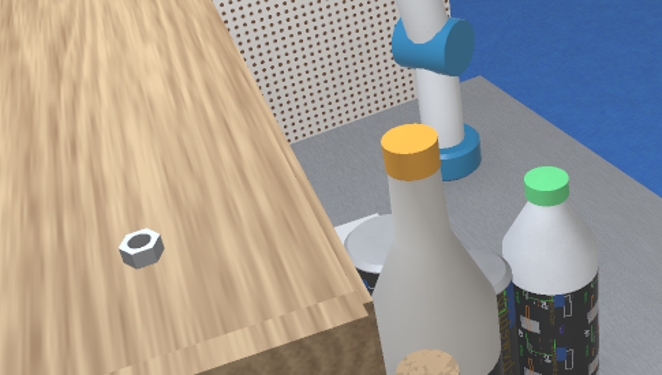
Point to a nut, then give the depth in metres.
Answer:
[141, 248], 0.307 metres

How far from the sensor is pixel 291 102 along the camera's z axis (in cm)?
115.4

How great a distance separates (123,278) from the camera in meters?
0.306

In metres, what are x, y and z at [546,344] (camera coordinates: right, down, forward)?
(0.157, 0.114, 0.651)

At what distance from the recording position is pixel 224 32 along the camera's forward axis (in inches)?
18.55

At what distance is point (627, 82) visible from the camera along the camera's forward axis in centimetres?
274.4

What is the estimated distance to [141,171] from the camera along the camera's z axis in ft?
1.195

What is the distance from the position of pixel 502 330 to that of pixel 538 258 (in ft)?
0.191

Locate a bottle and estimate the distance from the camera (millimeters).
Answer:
(438, 293), 492 millimeters

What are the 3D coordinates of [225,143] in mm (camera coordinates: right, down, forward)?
(-44, -18, 371)

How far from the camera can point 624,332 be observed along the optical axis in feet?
2.414

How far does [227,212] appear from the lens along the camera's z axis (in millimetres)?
329

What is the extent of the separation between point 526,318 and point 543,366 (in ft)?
0.148

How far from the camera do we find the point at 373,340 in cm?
27.5
